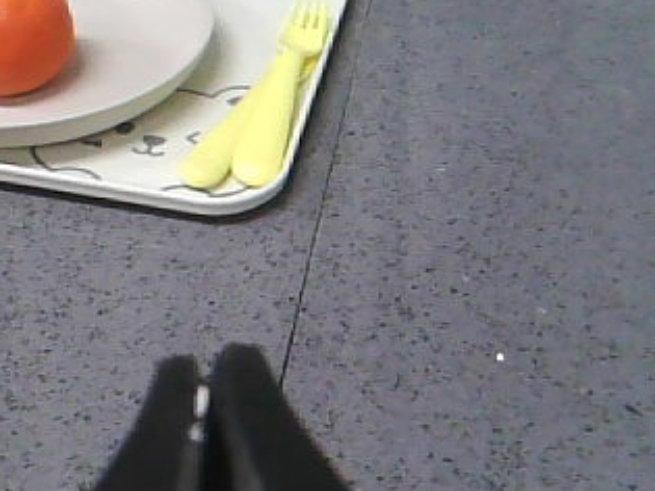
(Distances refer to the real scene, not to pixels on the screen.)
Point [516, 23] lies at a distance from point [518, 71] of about 5.3 cm.
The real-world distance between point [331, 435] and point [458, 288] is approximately 9.3 cm.
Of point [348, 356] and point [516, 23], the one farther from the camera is point [516, 23].
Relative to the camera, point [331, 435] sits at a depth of 36.6 cm.
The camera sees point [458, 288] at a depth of 42.7 cm.
